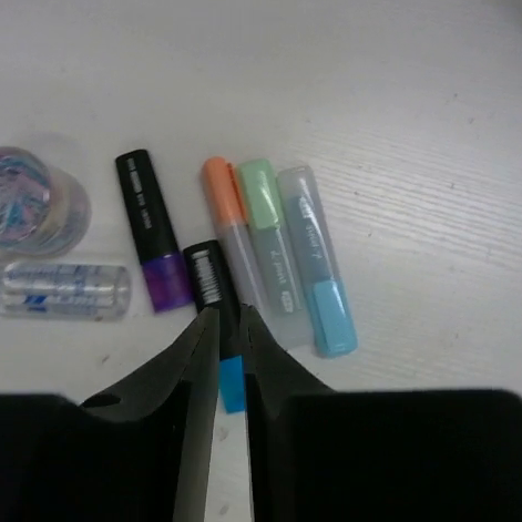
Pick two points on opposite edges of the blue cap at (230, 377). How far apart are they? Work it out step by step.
Actual span ~ 3.3 cm
Edge pixels: (229, 357), (234, 413)
Apparent span = sqrt((234 - 229)**2 + (413 - 357)**2) = 56 px
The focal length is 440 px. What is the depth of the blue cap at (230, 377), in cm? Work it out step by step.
Distance from the camera = focal length * actual span / apparent span = 440 * 3.3 / 56 = 25.9 cm
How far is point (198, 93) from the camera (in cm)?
29.4
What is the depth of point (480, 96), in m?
0.280
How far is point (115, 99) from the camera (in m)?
0.298
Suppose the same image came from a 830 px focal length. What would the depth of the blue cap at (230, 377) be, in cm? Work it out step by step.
Distance from the camera = focal length * actual span / apparent span = 830 * 3.3 / 56 = 48.9 cm
